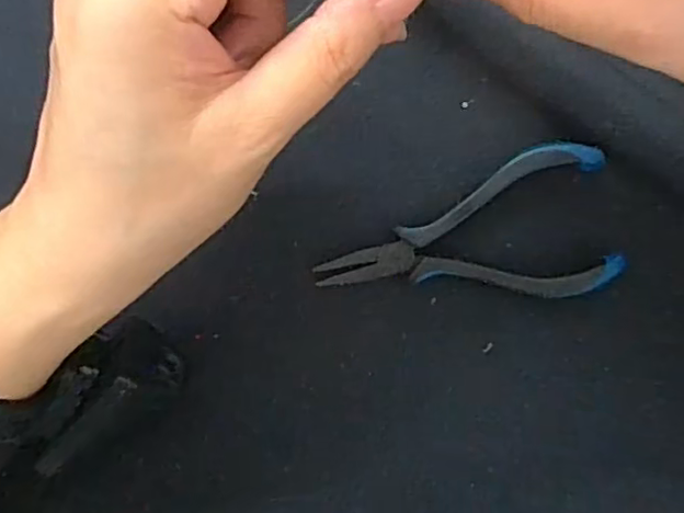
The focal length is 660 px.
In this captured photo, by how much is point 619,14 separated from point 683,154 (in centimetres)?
13.1

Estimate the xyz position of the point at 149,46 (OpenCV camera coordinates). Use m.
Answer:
(-0.044, -0.048, 0.151)

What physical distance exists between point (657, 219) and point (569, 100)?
0.065 meters

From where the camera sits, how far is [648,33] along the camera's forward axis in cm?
15.0

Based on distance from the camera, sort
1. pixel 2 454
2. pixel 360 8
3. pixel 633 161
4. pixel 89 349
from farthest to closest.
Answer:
pixel 633 161 > pixel 89 349 > pixel 2 454 > pixel 360 8

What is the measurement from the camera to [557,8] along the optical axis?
16.0cm

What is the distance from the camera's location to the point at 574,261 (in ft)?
0.949

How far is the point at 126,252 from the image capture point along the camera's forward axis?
0.576ft

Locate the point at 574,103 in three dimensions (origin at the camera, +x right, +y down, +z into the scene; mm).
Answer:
(92, -61, 262)

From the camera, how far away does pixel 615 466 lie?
12.07 inches

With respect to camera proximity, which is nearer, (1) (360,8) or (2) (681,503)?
(1) (360,8)

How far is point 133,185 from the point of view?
16.5cm

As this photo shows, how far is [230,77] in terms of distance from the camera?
0.171 meters

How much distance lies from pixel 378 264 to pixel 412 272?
0.59 inches

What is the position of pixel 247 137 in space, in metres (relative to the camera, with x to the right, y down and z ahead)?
(-0.024, -0.031, 0.171)

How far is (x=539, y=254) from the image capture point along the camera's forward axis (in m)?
0.285

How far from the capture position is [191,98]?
162mm

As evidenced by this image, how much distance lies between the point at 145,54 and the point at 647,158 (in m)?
0.202

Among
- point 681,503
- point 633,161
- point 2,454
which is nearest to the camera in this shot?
point 2,454

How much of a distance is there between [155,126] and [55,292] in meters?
0.058

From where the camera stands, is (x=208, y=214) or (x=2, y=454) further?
(x=2, y=454)

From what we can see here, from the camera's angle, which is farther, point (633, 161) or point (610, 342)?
point (610, 342)

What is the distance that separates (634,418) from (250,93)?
9.34 inches
